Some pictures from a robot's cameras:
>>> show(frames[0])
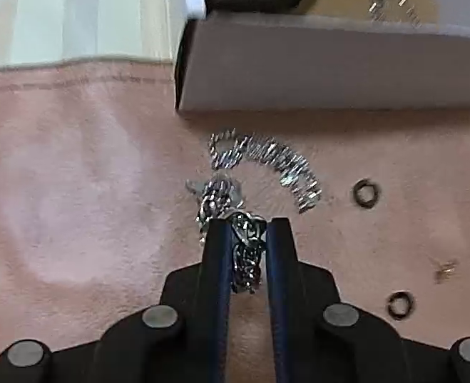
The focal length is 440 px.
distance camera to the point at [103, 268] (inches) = 7
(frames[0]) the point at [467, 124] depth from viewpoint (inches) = 9
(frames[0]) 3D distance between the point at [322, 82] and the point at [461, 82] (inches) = 3
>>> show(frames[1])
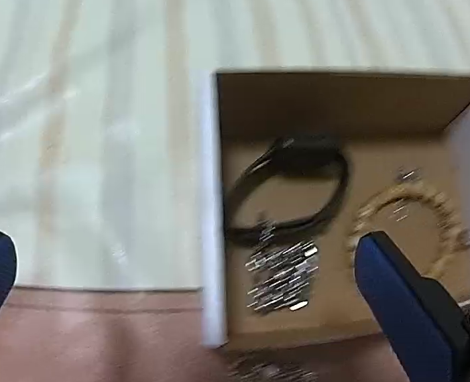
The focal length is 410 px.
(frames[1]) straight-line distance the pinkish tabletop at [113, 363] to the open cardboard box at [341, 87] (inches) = 7
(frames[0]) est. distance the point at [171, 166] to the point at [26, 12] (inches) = 4
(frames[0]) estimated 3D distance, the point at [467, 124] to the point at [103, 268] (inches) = 8
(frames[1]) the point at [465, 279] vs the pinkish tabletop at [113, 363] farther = point at [465, 279]
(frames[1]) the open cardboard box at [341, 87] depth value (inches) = 8
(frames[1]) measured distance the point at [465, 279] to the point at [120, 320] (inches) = 8
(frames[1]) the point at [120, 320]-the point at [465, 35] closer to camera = point at [120, 320]
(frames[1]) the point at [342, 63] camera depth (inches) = 11
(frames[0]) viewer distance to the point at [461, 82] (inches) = 8
